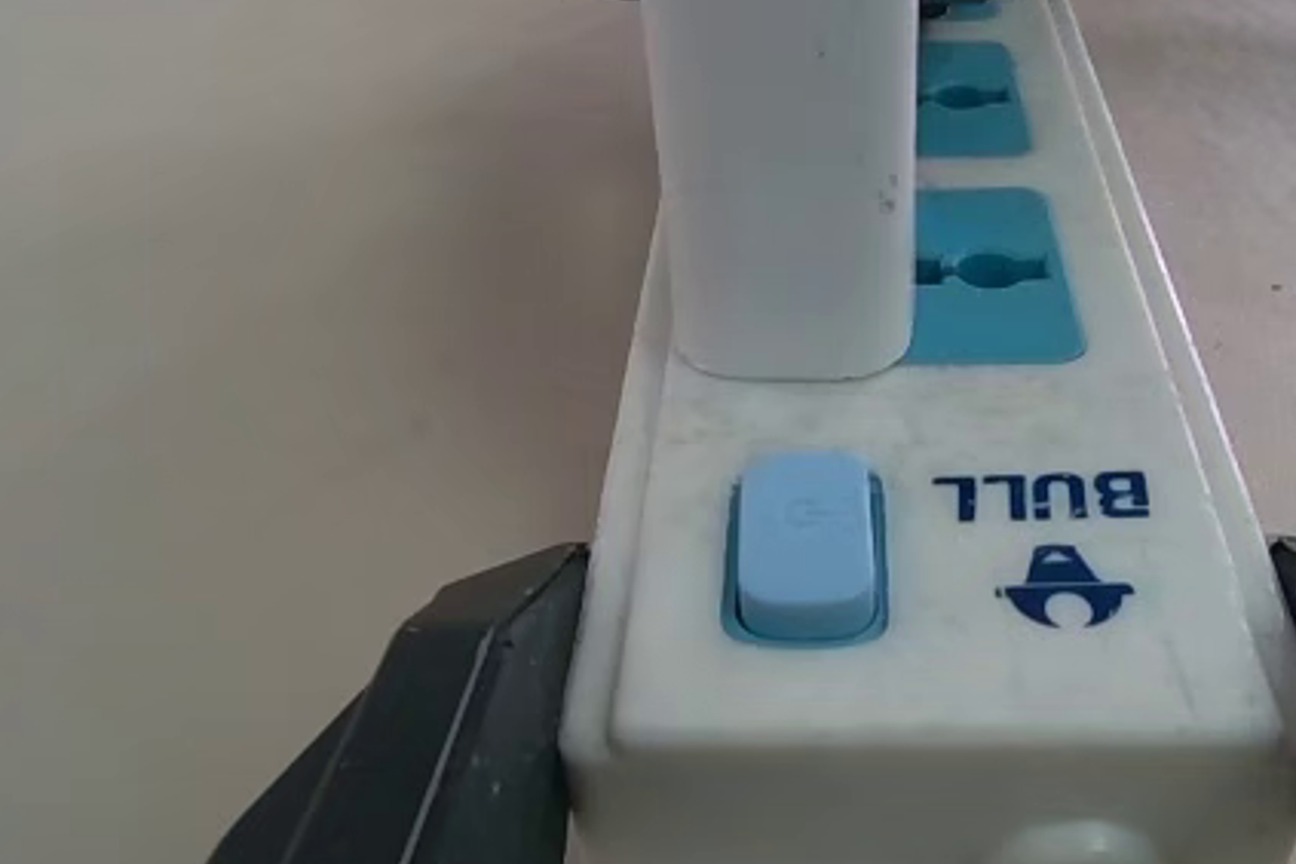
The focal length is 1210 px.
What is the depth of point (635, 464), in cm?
10.7
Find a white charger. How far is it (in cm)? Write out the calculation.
Pixel: (782, 65)
Opposite edges: (651, 70), (914, 70)
Size in the image = 914 - 651 = 263 px
Real size: about 2.1 cm
Distance from the camera = focal length * real size / size in the image = 1210 * 2.1 / 263 = 9.7 cm
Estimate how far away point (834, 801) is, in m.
0.09
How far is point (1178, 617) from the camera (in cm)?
9.2
